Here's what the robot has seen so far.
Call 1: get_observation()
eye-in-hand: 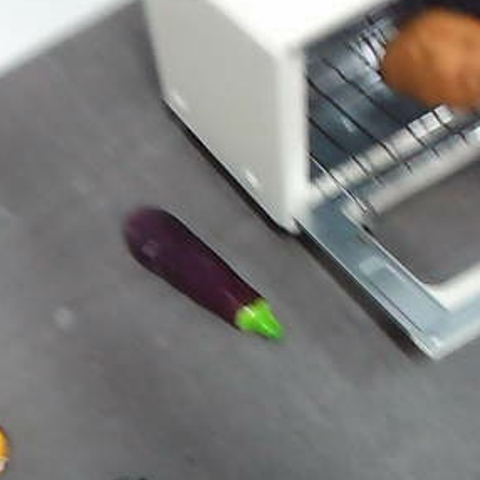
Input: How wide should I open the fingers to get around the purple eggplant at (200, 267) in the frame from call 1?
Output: 4.1 cm.
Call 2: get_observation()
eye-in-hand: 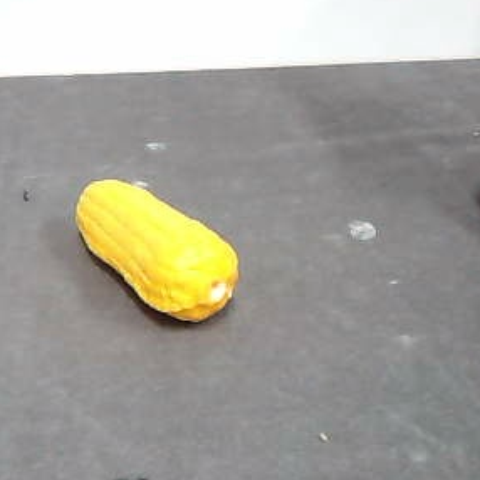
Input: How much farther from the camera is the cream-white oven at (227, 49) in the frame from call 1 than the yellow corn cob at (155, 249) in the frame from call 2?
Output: 14.6 cm.
